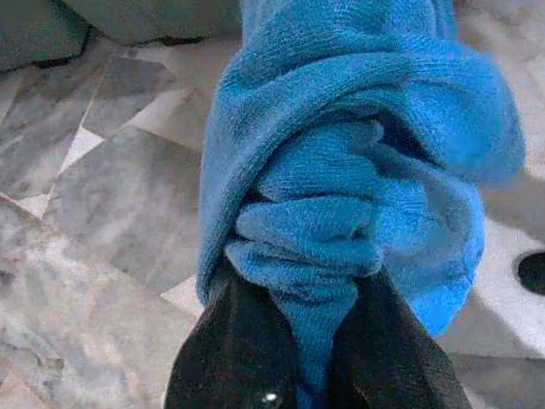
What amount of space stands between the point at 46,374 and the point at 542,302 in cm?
88.8

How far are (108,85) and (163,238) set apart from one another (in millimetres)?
467

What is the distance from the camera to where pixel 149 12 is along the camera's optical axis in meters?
1.001

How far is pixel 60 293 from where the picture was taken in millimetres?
983

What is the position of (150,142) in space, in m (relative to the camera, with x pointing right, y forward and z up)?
(-0.269, 1.062, 0.136)

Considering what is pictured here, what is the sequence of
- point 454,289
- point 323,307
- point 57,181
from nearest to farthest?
point 323,307, point 454,289, point 57,181

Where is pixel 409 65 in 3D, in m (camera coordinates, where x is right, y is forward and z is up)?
(0.021, 0.076, 0.021)

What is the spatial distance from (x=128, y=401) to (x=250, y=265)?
88.2 cm

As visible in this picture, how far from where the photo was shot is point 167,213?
0.972 metres

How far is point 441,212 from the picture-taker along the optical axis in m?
0.090

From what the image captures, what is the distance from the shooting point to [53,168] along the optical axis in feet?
3.720

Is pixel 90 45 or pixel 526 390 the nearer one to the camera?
pixel 526 390

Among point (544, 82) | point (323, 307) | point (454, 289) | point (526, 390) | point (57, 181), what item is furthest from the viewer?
point (57, 181)

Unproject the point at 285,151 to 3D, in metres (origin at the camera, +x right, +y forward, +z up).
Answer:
(0.002, 0.076, 0.008)

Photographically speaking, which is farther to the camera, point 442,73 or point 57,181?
point 57,181

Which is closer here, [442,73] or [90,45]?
[442,73]

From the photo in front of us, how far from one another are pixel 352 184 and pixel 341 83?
0.050 feet

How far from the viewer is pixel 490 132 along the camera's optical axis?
8.4 centimetres

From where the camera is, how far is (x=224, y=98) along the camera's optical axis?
9.0cm

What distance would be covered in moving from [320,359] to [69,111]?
126.6cm

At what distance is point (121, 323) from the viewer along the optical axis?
2.981 feet

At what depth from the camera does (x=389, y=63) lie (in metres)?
0.075

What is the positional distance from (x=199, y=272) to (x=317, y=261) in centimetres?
2.7
